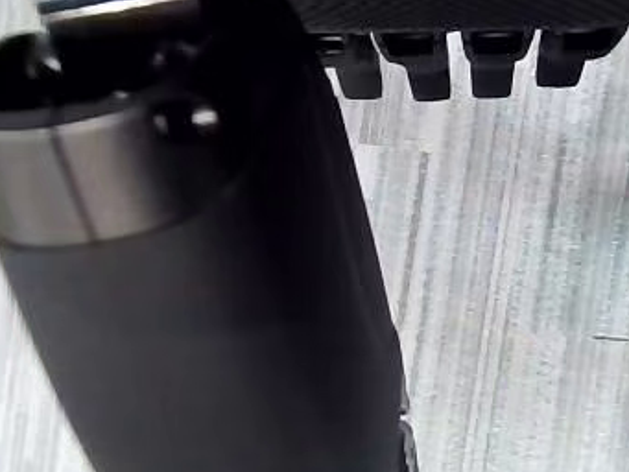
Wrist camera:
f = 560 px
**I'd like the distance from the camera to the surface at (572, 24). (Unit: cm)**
about 5.9 centimetres

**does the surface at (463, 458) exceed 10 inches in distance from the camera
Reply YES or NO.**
YES

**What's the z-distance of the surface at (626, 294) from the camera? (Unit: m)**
about 0.530 metres

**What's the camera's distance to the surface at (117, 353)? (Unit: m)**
about 0.052 metres

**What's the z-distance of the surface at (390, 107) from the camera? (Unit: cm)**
about 69.9 centimetres

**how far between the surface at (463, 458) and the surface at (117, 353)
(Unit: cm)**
about 67.6 centimetres

